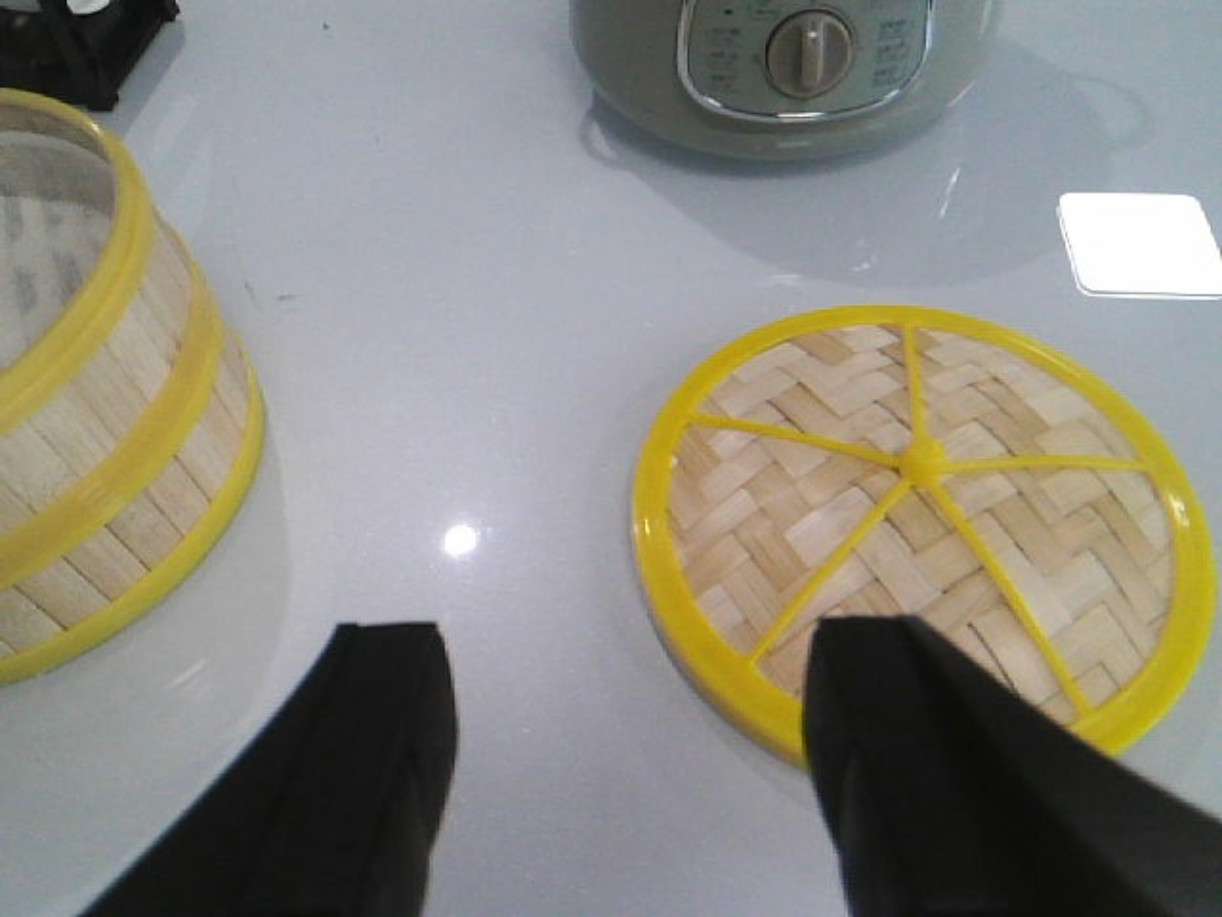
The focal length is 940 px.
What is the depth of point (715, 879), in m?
0.312
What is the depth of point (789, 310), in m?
0.468
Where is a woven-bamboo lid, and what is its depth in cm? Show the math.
Position in the image: (919, 514)
Endpoints: (635, 540), (1205, 523)
Span in pixels = sqrt((1205 - 635)^2 + (540 - 523)^2) = 570 px
Physical span ≈ 21.8 cm
Depth = focal length * physical span / span in pixels = 940 * 21.8 / 570 = 36.0 cm
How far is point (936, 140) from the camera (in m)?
0.542
